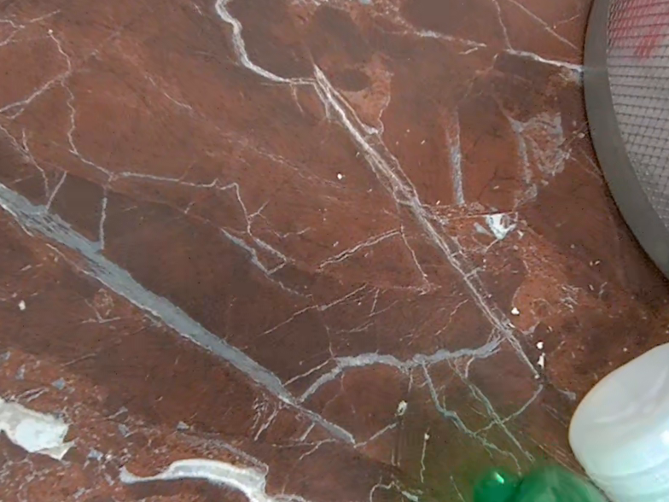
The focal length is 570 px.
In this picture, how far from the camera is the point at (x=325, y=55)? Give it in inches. Around 9.2 inches.
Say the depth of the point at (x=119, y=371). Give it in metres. Around 0.187 metres.
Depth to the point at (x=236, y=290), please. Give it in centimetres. Around 20.2 centimetres.
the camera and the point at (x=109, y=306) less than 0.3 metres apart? Yes.
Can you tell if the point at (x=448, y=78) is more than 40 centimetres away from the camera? No.
